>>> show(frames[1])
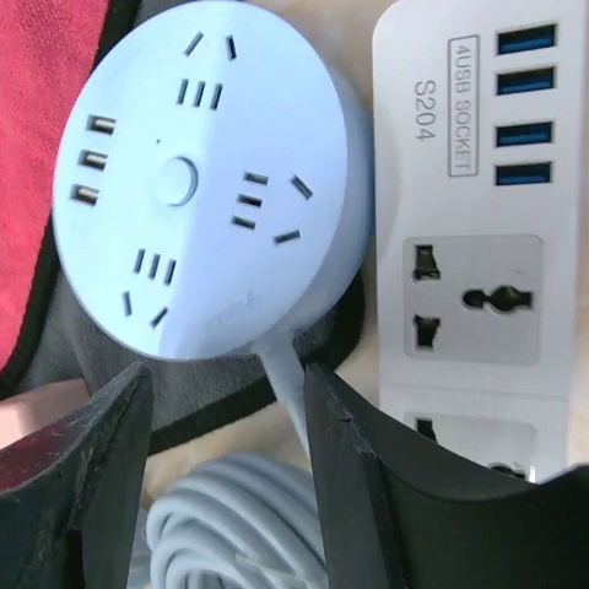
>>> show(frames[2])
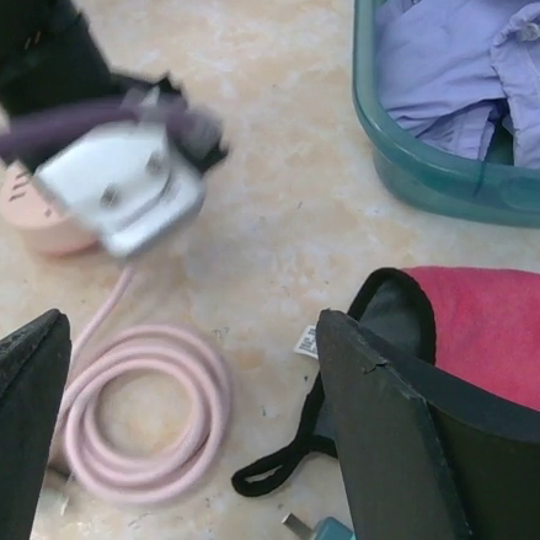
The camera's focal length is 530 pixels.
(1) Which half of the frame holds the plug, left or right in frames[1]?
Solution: Right.
